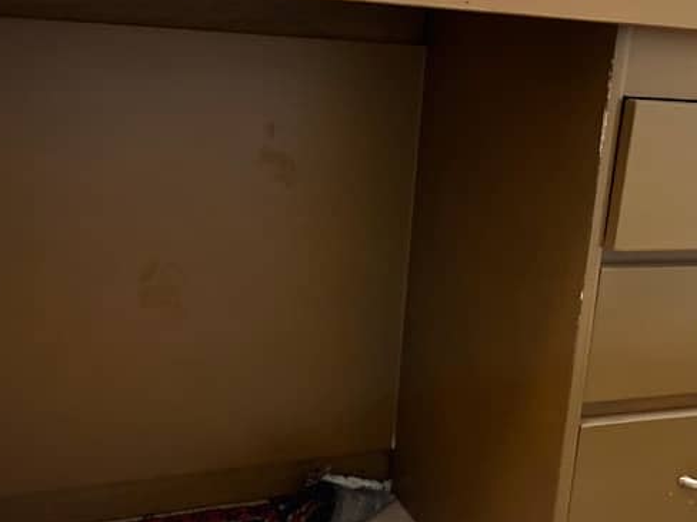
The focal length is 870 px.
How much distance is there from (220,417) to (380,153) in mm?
418

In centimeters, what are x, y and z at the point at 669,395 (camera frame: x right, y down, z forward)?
(33, 14, 92)

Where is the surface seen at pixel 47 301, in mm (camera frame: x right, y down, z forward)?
(-366, 49, 1061)

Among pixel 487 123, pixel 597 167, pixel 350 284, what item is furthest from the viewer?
pixel 350 284

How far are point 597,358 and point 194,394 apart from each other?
546mm

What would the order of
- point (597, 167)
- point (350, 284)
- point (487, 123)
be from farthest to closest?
1. point (350, 284)
2. point (487, 123)
3. point (597, 167)

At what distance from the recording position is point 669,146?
32.4 inches

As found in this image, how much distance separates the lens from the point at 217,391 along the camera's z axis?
46.2 inches

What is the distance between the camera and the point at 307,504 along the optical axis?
4.00 feet

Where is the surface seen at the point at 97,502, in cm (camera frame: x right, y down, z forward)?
(-33, 32, 115)

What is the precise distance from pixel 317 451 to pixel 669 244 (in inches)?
24.1

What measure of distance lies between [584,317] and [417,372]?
40 centimetres

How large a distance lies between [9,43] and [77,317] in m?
0.33

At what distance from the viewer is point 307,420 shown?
1236 millimetres

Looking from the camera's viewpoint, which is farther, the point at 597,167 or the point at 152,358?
the point at 152,358

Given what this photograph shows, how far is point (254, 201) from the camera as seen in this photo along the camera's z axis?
3.69ft

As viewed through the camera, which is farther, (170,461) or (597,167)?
(170,461)

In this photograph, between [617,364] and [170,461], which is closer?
[617,364]

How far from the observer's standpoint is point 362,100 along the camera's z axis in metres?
1.15

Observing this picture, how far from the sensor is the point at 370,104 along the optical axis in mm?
1154

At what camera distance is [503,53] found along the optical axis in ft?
3.19

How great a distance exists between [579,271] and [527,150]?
0.16m

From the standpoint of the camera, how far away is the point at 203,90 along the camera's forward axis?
3.48 ft
